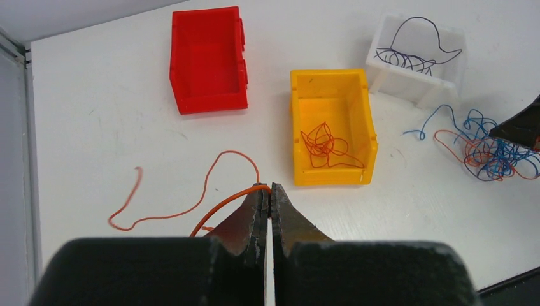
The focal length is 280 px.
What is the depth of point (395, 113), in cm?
50.2
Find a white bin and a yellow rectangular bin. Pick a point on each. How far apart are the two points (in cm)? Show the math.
White bin: pixel (400, 79), depth ≈ 46.1 cm
Yellow rectangular bin: pixel (334, 137), depth ≈ 48.6 cm
Difference in the image plane ≈ 14.2 cm
Depth difference = 48.6 − 46.1 = 2.5 cm
Straight-line distance = √(difference in the image plane² + depth difference²) = √(14.2² + 2.5²) = 14.4 cm
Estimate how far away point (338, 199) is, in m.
0.452
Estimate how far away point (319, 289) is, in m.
0.031
